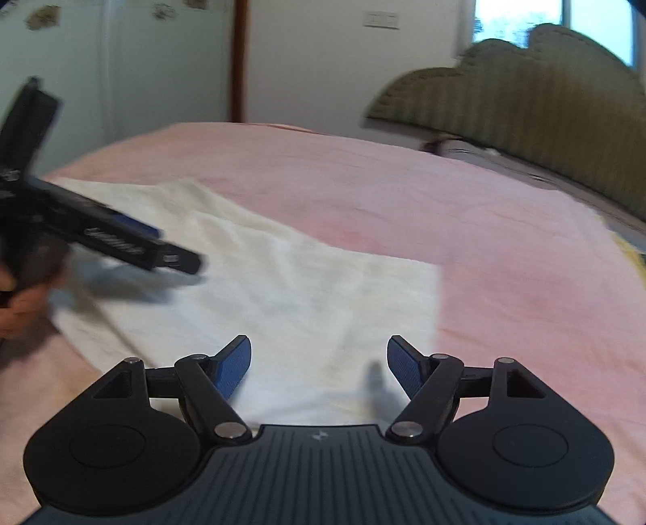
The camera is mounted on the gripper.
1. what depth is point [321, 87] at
The range from the camera to point [321, 87] is 53.8 inches.
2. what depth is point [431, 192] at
The range from the camera to point [431, 192] is 17.7 inches.
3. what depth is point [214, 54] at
The range from the camera to point [214, 54] is 47.4 inches.
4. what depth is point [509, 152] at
The range from the camera to point [509, 152] is 45.4 inches.
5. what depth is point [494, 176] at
The range from the camera to point [494, 176] is 23.3 inches.
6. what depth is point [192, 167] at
The range from the camera to point [192, 167] is 18.6 inches.
